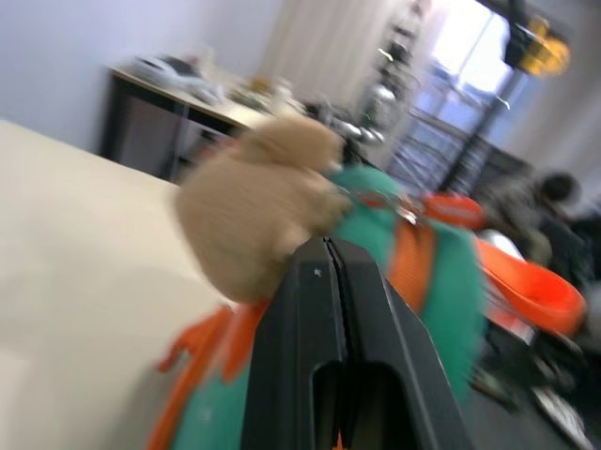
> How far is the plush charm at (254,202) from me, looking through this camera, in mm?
The depth is 125 mm.
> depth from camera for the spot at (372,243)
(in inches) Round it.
5 in, roughly.
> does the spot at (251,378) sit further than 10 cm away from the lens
nope
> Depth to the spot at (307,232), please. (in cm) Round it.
12 cm.
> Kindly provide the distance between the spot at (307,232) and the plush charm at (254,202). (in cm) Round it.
About 2 cm.
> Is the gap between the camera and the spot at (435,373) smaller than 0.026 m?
nope
